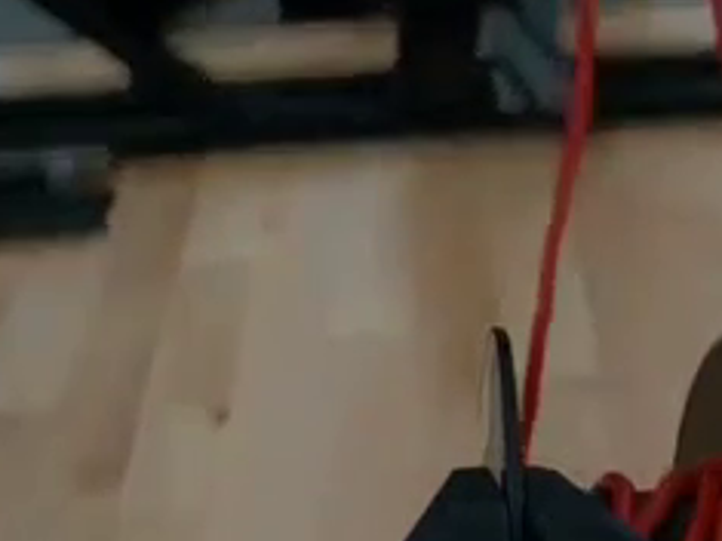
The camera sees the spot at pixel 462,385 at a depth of 46 cm.
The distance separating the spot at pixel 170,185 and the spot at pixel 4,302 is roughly 13 cm.
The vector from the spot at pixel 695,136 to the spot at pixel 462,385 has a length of 27 cm.
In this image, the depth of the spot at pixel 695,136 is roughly 62 cm.
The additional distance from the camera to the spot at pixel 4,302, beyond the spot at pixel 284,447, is 11 cm.
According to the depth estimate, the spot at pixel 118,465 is 44 cm from the camera.
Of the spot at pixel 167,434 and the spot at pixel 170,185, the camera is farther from the spot at pixel 170,185.
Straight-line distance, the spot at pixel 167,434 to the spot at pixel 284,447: 6 cm.
